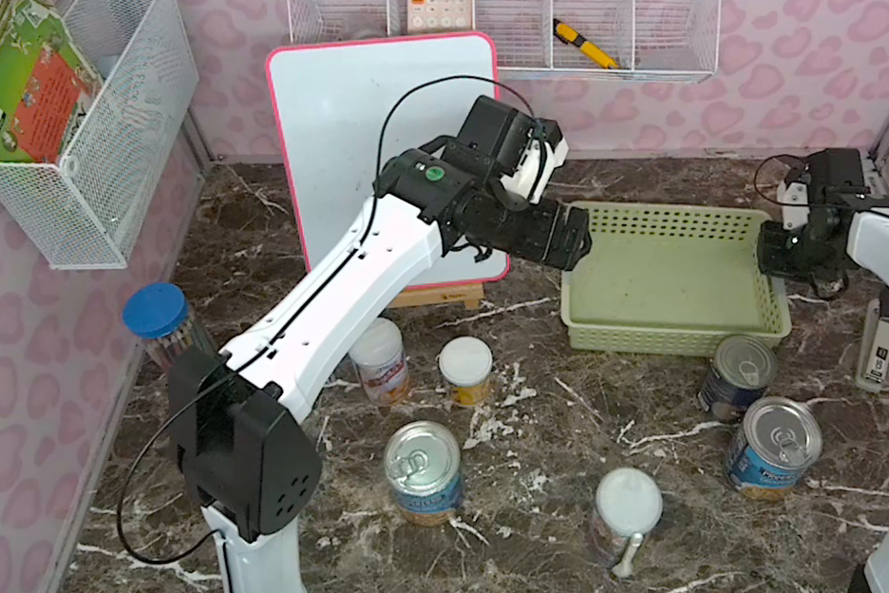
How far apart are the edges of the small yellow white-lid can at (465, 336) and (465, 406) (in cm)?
8.9
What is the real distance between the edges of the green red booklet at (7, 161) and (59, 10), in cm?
17.3
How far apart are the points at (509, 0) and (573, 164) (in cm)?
32.8
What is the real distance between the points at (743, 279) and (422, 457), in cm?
54.2
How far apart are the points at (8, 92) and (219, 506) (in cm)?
50.7
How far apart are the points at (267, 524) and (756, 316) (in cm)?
73.6
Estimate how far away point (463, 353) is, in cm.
91.4
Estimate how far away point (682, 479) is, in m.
0.877
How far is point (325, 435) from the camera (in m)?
0.919
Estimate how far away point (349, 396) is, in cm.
95.3
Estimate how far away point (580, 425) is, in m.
0.924
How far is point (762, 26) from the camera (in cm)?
108.3
